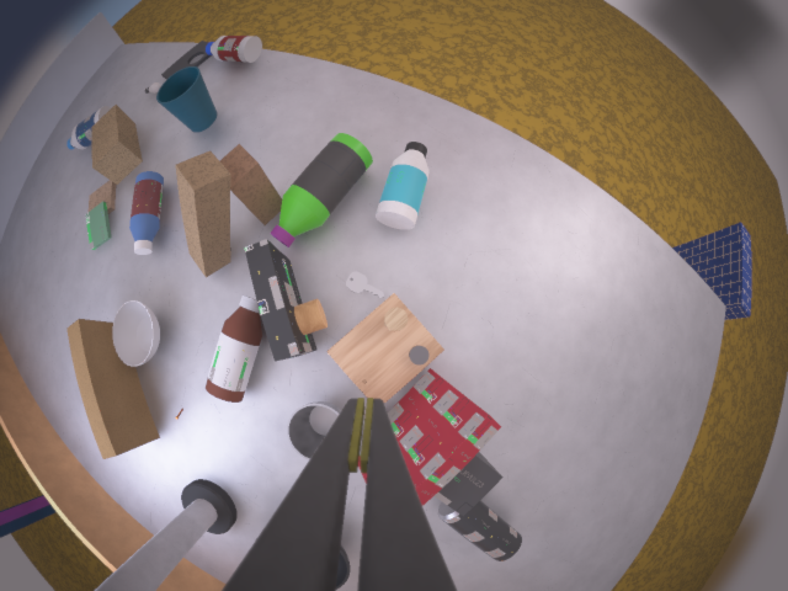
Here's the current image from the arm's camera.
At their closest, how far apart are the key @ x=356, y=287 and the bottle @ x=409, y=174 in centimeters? ~7.0 cm
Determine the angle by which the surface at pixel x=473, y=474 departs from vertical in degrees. ~90°
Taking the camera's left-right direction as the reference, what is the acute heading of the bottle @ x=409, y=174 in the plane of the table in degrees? ~75°
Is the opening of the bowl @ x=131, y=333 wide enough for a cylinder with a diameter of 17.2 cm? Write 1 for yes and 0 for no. 0
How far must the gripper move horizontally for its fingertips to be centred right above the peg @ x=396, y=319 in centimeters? ~5.0 cm
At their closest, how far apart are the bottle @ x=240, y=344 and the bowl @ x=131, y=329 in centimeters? ~9.6 cm
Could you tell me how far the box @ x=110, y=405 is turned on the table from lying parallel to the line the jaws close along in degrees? ~67°
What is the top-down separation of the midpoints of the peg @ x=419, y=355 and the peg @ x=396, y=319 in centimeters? ~4.9 cm
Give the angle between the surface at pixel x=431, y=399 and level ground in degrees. ~65°
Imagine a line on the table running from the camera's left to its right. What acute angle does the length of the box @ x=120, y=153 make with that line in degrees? ~56°
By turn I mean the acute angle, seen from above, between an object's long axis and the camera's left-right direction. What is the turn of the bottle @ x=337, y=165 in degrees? ~56°
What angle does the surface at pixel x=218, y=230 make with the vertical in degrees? ~0°
